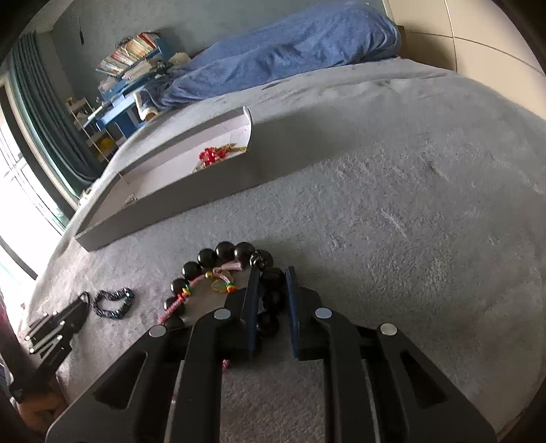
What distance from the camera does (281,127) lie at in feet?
0.924

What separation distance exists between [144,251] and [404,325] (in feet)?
0.723

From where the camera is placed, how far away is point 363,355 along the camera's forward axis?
0.203ft

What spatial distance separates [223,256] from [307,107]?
0.302 meters

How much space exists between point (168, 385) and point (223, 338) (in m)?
0.029

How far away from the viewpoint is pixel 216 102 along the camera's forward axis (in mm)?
656

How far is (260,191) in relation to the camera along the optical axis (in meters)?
0.187

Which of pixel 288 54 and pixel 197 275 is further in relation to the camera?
pixel 288 54

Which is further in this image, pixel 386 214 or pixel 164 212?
pixel 164 212

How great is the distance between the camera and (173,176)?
28.6 centimetres

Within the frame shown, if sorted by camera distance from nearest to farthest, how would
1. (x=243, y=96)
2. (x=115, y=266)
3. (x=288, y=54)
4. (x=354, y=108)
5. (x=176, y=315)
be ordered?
(x=176, y=315) → (x=115, y=266) → (x=354, y=108) → (x=243, y=96) → (x=288, y=54)

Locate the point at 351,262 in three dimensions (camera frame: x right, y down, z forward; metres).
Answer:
(0.045, 0.022, 0.111)

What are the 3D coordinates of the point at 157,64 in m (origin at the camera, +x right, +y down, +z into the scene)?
(-0.779, -1.094, 0.971)

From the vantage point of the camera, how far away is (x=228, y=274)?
0.429ft

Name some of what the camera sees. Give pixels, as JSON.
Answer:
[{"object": "dark wooden bead bracelet", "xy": [218, 252]}]

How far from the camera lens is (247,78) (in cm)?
79.7

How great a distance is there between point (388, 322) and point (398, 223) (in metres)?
0.064

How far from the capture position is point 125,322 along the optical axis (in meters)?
0.130
